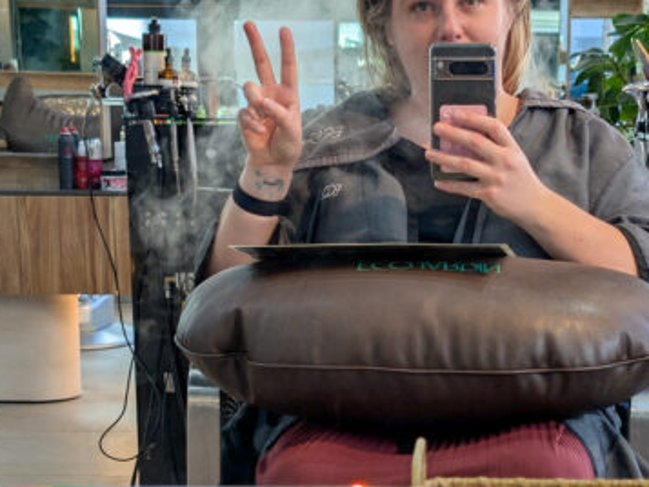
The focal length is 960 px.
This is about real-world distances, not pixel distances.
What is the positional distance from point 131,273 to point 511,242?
1.19ft

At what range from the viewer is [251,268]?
2.95ft

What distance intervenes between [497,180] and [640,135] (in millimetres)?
148

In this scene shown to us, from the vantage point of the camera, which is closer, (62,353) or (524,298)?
(524,298)

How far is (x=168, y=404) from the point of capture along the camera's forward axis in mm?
961

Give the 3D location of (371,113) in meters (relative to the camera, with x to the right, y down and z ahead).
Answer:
(0.04, -0.12, 0.87)

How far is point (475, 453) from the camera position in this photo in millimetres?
886

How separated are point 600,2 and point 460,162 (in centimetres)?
20

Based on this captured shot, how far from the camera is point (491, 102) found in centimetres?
85

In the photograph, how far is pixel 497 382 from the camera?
0.83 m

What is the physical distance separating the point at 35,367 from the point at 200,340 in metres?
0.18

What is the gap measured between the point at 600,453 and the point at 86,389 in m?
0.50

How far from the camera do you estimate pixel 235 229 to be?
91 cm

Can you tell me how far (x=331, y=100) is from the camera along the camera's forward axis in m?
0.88

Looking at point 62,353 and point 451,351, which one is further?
point 62,353

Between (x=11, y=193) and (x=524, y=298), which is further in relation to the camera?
(x=11, y=193)

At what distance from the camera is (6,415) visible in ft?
3.25

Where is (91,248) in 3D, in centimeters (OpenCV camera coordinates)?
(-22, 0, 96)

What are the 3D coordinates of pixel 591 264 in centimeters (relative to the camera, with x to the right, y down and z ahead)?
(25, 2, 86)

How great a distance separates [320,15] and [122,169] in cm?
24

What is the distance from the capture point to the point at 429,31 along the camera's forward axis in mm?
852
